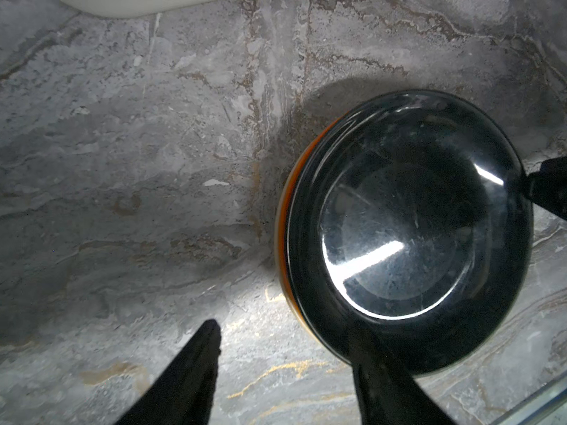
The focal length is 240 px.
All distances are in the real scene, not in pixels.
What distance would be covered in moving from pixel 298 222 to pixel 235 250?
0.167ft

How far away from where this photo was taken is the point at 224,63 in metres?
0.144

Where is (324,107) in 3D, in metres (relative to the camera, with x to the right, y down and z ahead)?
(0.028, -0.066, 0.157)

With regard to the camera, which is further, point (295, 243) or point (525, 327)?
point (525, 327)

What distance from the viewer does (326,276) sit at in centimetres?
13.4

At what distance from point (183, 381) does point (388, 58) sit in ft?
0.659

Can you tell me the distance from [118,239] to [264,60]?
13.4 centimetres

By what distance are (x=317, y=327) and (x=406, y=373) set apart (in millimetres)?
63

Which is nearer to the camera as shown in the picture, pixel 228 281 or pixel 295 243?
pixel 295 243

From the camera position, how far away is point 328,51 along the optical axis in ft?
0.508

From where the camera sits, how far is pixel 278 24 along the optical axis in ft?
0.486

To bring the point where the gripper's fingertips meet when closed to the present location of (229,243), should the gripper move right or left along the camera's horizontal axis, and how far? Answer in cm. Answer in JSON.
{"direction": "left", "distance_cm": 3.5}

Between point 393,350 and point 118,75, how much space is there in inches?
8.49

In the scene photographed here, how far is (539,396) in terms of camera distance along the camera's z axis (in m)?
0.201

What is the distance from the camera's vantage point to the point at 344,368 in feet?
0.559

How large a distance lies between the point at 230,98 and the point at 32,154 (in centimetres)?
11.1

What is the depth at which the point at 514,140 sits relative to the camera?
18.5 centimetres

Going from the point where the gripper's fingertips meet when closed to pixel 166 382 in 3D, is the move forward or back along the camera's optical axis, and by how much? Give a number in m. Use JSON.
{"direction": "back", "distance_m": 0.030}

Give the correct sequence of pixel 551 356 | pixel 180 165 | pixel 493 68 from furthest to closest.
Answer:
pixel 551 356 → pixel 493 68 → pixel 180 165

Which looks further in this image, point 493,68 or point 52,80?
point 493,68

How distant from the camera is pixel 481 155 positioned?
0.443ft

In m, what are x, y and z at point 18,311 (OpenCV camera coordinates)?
(-0.144, 0.050, 0.134)

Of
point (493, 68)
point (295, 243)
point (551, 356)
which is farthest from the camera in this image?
point (551, 356)

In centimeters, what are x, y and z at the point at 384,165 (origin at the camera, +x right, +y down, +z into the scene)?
(5.8, -2.6, 13.6)

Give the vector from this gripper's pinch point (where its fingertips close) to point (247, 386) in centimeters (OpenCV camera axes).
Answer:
(-2.3, 5.8, 6.3)

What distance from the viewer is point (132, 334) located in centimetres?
14.5

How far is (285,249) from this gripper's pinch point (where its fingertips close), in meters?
0.039
